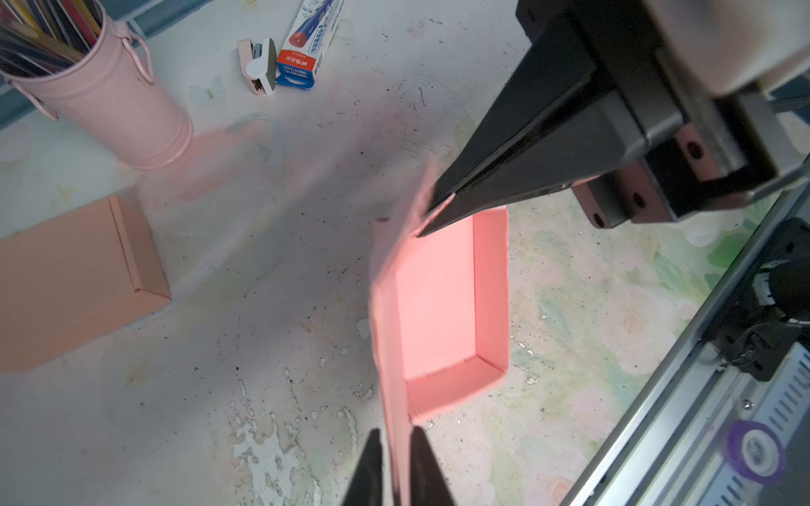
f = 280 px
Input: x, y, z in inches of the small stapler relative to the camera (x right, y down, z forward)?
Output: [-6.4, -9.4, 13.6]
